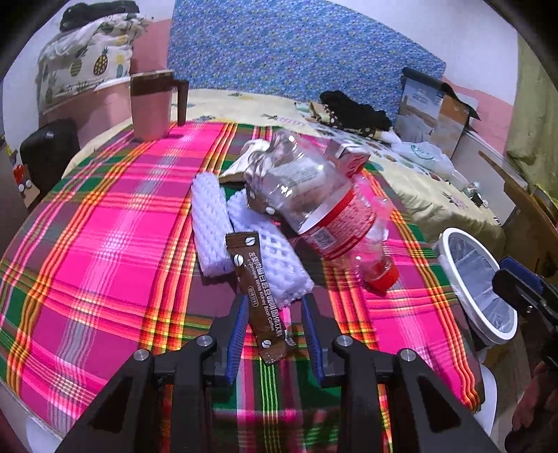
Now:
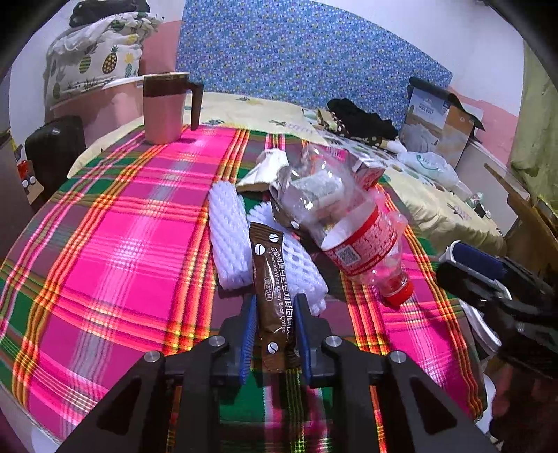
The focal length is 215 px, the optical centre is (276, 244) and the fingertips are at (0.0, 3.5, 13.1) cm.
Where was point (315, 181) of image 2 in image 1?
[293, 168]
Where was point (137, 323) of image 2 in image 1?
[119, 310]
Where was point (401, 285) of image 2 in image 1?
[385, 269]
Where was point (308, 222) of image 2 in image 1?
[286, 208]
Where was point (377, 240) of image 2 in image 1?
[353, 222]
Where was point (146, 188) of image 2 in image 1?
[133, 184]
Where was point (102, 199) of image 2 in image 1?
[91, 196]
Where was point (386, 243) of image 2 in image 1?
[363, 224]
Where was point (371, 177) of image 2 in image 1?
[355, 163]
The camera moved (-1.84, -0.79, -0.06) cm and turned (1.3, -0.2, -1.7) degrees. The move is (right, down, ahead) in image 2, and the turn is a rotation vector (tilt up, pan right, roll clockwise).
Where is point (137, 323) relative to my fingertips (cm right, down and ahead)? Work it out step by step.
Same point in image 1: (119, 310)
Lens distortion: too large to triangulate
Estimated depth ≈ 12.0 cm
Right of the camera ≈ -9.7 cm
Down from the camera ≈ 5.5 cm
From the fingertips = (right, down, depth) - fingertips = (-9.7, 5.5, 12.0) - (0.0, 3.5, 13.1) = (-9.7, 2.0, -1.1) cm
If I closed now, would that point be between the fingertips? no
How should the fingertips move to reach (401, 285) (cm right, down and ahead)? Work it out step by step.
Same point in image 1: (385, 269)
Lens distortion: too large to triangulate
Estimated depth ≈ 16.4 cm
Right of the camera ≈ 11.0 cm
Down from the camera ≈ 3.6 cm
From the fingertips = (right, down, depth) - fingertips = (11.0, 3.6, 16.4) - (0.0, 3.5, 13.1) = (11.0, 0.1, 3.3) cm
If I closed now, would that point be between the fingertips? no
